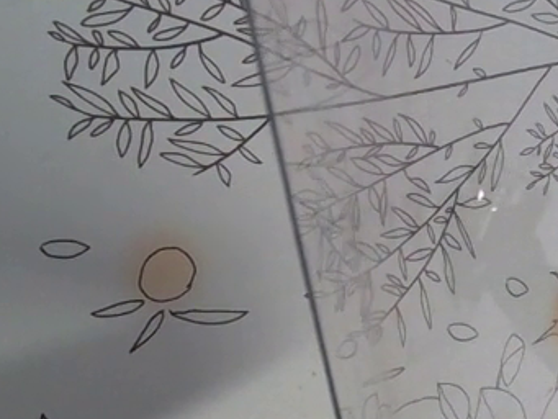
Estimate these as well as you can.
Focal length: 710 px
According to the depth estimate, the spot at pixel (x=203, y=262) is 0.108 meters from the camera.
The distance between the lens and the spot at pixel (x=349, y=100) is 0.117 meters.
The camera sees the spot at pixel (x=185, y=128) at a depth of 0.106 meters.
